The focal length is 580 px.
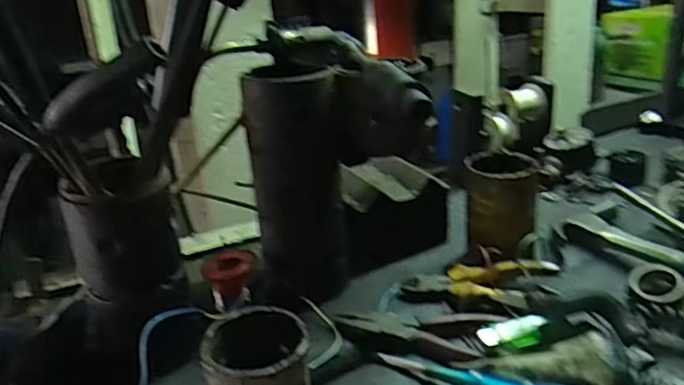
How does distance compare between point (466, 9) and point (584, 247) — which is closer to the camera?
point (584, 247)

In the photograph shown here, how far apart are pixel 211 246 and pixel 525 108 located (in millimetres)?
475

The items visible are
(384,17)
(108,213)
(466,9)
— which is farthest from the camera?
(466,9)

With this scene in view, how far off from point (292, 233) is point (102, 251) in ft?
0.594

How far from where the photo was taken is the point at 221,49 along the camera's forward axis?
559mm

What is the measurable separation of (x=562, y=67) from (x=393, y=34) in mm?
338

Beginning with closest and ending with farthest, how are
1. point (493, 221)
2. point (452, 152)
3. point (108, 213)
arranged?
point (108, 213), point (493, 221), point (452, 152)

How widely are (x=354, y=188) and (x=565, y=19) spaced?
2.201 feet

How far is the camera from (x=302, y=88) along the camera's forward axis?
529mm

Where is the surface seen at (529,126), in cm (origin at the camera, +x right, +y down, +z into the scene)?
(29.3, -10.3, 88.2)

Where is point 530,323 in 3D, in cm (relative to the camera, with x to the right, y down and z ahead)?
(17.1, 11.9, 52.0)

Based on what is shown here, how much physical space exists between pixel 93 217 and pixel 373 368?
261 mm

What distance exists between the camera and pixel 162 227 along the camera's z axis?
47.9 centimetres

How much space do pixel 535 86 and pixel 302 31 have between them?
1.406 ft

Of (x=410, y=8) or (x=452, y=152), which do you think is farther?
(x=410, y=8)

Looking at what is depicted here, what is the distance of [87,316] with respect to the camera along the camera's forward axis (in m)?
0.539

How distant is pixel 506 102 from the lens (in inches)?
32.52

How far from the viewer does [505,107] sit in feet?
2.716

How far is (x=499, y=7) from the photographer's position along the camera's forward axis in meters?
1.334

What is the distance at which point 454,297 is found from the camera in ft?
1.857

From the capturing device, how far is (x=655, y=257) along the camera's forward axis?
1.906 ft

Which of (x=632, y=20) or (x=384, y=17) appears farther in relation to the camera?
(x=632, y=20)

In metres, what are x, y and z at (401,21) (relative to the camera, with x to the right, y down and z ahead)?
(0.112, -0.319, 1.056)
